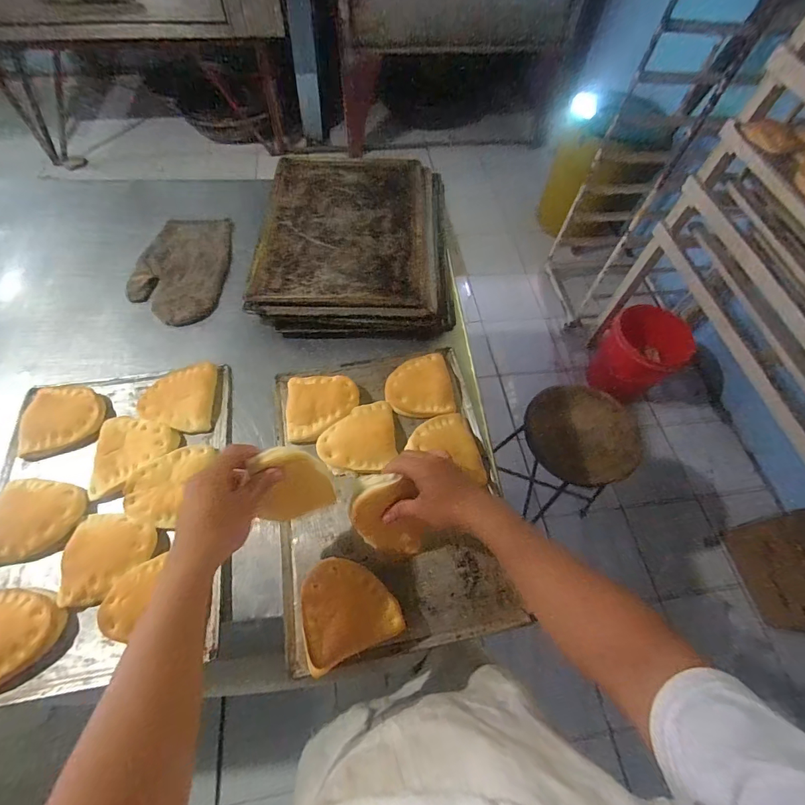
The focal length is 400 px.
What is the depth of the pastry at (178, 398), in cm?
67.1
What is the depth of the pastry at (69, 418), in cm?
64.4
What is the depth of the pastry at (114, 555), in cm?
54.5
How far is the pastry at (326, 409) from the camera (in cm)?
67.2
